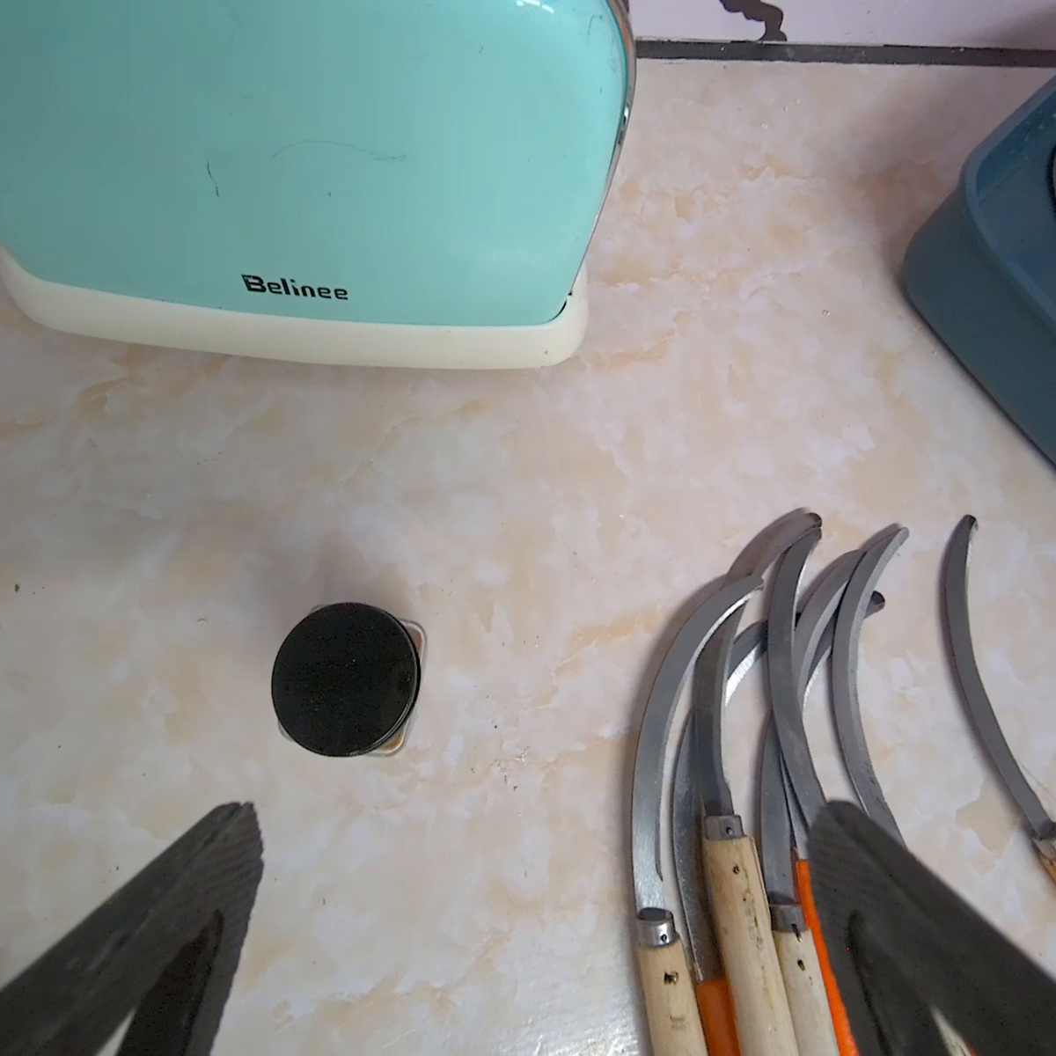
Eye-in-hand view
Q: Not the length, the width: how wide is the black lid near x=348, y=665, in mm? Leave out the unit.
A: 42
